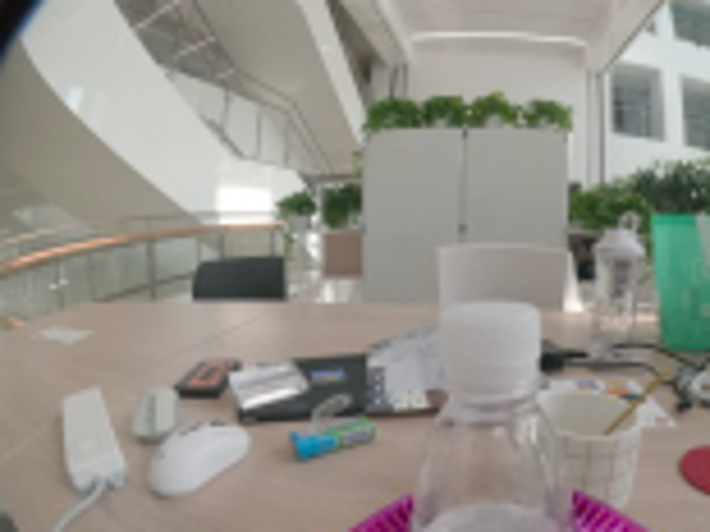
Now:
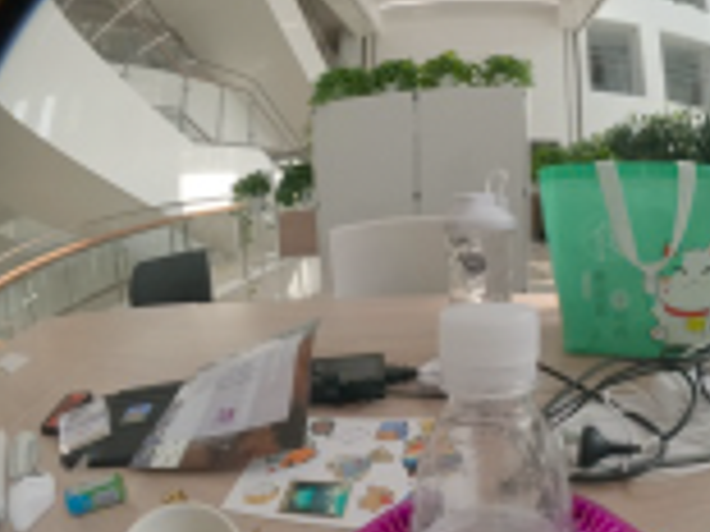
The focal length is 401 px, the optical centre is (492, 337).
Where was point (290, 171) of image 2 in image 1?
[336, 194]
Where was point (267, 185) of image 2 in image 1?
[313, 205]
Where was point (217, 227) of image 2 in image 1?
[251, 241]
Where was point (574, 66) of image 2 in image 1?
[598, 109]
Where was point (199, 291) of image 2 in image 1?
[274, 289]
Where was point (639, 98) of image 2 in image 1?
[659, 143]
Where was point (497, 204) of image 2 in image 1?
[631, 237]
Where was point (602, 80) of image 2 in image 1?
[622, 123]
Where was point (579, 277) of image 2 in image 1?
[680, 293]
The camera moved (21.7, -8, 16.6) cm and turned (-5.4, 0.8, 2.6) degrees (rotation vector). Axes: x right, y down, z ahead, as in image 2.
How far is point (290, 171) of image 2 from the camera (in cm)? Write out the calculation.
Same point in image 1: (336, 194)
Lens distortion: too large to triangulate
Depth: about 260.4 cm
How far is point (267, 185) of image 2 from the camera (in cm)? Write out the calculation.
Same point in image 1: (313, 205)
Lens distortion: too large to triangulate
Depth: about 257.3 cm
